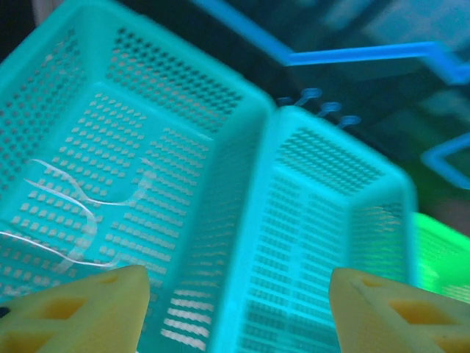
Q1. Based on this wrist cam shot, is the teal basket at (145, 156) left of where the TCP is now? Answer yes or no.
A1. Yes.

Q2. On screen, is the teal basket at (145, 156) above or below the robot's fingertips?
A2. Above.

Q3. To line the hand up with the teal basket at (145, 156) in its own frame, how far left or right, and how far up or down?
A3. Left 4.9 inches; down 3.0 inches.

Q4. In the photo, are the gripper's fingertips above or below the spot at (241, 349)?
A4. Above.

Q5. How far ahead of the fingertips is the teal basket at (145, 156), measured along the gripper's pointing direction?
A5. ~11.0 inches.

